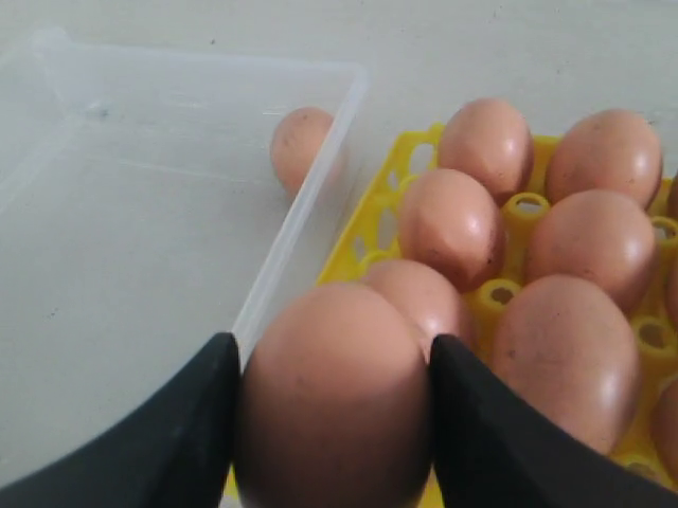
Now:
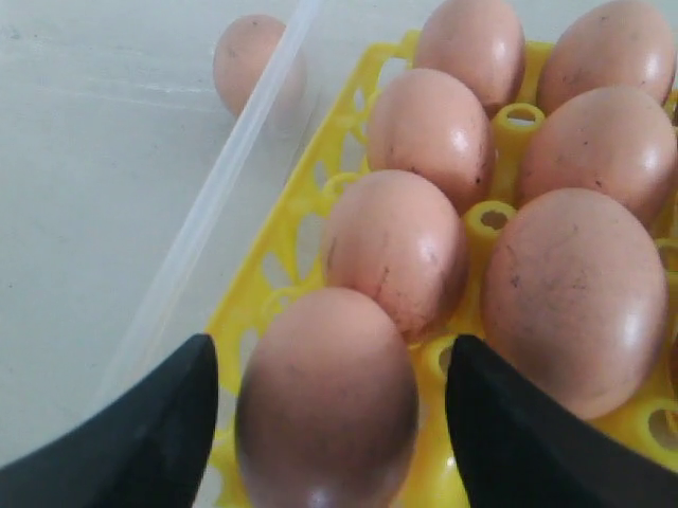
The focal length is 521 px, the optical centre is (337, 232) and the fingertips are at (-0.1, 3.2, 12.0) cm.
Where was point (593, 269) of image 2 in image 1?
[575, 347]
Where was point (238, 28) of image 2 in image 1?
[291, 122]
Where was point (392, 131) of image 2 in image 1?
[417, 219]
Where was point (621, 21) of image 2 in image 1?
[611, 131]
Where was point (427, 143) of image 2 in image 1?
[445, 230]
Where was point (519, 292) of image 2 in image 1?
[515, 363]
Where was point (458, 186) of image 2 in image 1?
[472, 265]
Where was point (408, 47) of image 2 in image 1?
[434, 135]
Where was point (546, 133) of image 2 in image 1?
[546, 226]
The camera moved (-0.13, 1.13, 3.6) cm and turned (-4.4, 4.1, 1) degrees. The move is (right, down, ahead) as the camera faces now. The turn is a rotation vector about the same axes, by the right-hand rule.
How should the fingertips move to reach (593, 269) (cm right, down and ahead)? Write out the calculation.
Match in image 1: (575, 347)
Lens distortion: small
Without the rotation = (575, 347) rotated by (4.4, -4.1, -1) degrees = (530, 299)
Parallax in x = 530 − 593 = -63 px
Pixels from centre = 530 − 337 = 193 px
Depth = (focal length × move right − pixels from centre × move ahead) ÷ parallax = (521 × (-0.13) − 193 × 3.6) ÷ (-63) = (-67.73 − 694.8) ÷ (-63) = -762.53 ÷ (-63) = 12.1 cm
Right of the camera = (x − centre x) × depth ÷ focal length = (593 − 337) × 12.1 ÷ 521 = 5.9 cm
Down from the camera = (y − centre y) × depth ÷ focal length = (269 − 232) × 12.1 ÷ 521 = 0.9 cm
Offset = (right, down, depth) − fingertips = (5.9, 0.9, 12.1) − (-0.1, 3.2, 12.0) = (6.0, -2.3, 0.1) cm
Is that point where the fingertips would close? no
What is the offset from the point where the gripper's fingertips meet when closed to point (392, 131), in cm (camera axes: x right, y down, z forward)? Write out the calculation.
Match in image 1: (417, 219)
Lens distortion: small
Without the rotation = (417, 219) rotated by (4.4, -4.1, -1) degrees = (379, 178)
Parallax in y = 178 − 131 = 47 px
Pixels from centre = 178 − 232 = -54 px
Depth = (focal length × move down − pixels from centre × move ahead) ÷ parallax = (521 × 1.13 − (-54) × 3.6) ÷ 47 = (588.73 − (-194.4)) ÷ 47 = 783.13 ÷ 47 = 16.7 cm
Right of the camera = (x − centre x) × depth ÷ focal length = (392 − 337) × 16.7 ÷ 521 = 1.8 cm
Down from the camera = (y − centre y) × depth ÷ focal length = (131 − 232) × 16.7 ÷ 521 = -3.2 cm
Offset = (right, down, depth) − fingertips = (1.8, -3.2, 16.7) − (-0.1, 3.2, 12.0) = (1.9, -6.4, 4.7) cm
Is that point where the fingertips would close? no
